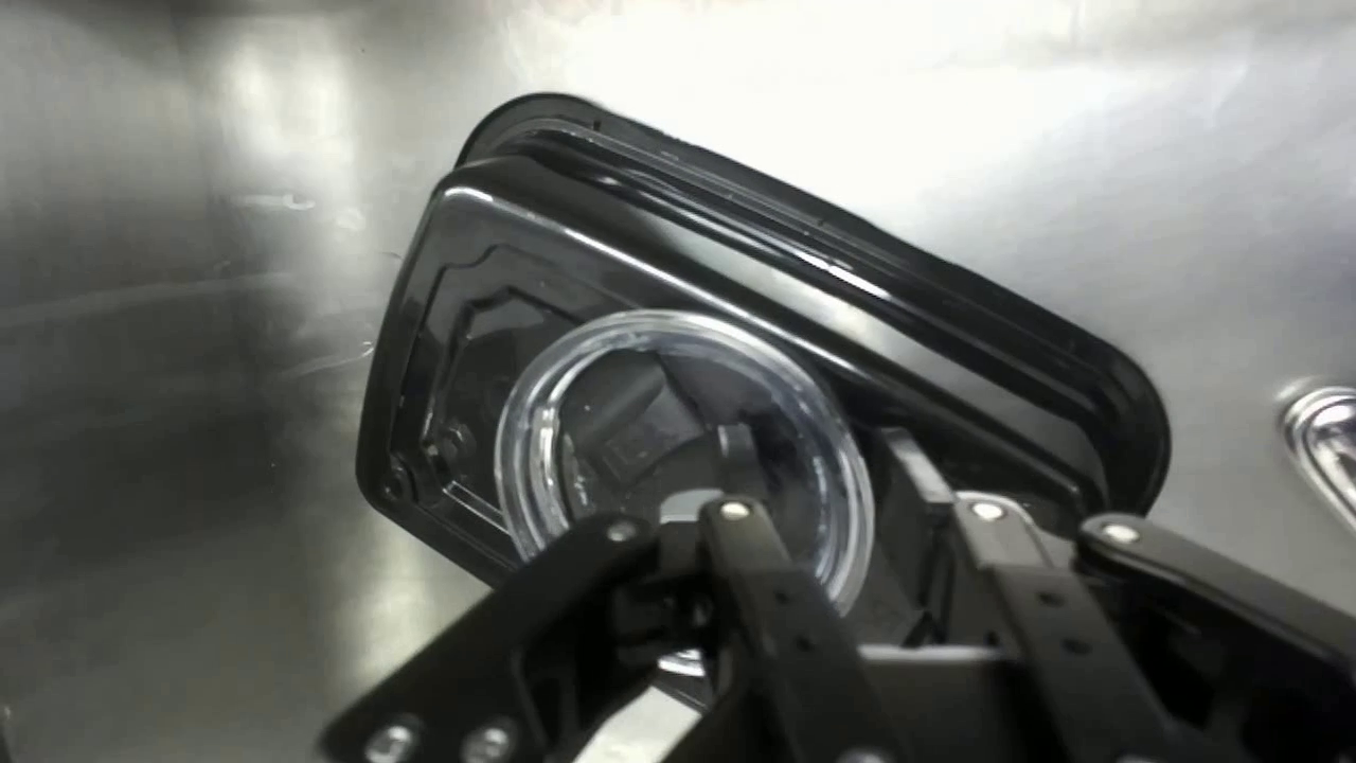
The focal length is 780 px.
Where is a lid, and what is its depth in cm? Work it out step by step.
Position in the image: (665, 414)
Opposite edges: (501, 417), (868, 478)
Apparent size = √((868 − 501)² + (478 − 417)²) = 372 px
True size ≈ 9.3 cm
Distance from the camera = focal length × true size / apparent size = 780 × 9.3 / 372 = 19.5 cm
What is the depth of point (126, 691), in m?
0.23
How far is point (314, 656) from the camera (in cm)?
29.3
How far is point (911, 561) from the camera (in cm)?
14.4
